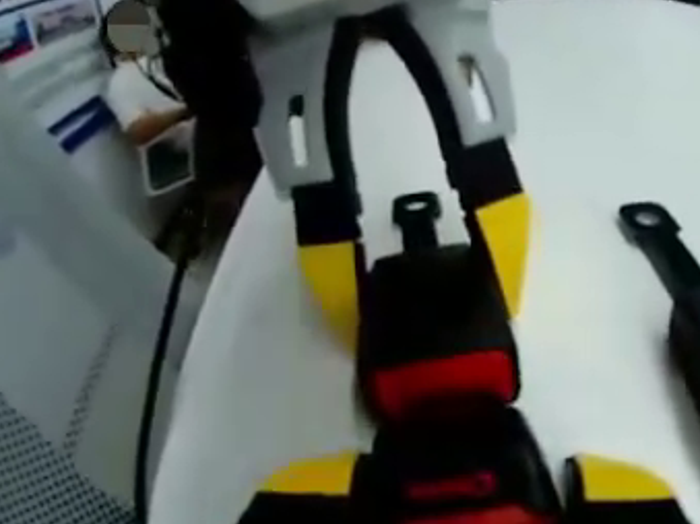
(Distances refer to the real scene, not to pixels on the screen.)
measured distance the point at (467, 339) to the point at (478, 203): 54 millimetres
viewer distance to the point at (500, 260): 154 millimetres
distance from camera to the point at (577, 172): 239 millimetres
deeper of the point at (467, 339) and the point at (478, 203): the point at (478, 203)
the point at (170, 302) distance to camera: 221 millimetres
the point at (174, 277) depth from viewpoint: 237 millimetres
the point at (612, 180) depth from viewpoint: 223 millimetres
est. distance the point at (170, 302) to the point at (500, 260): 169 millimetres
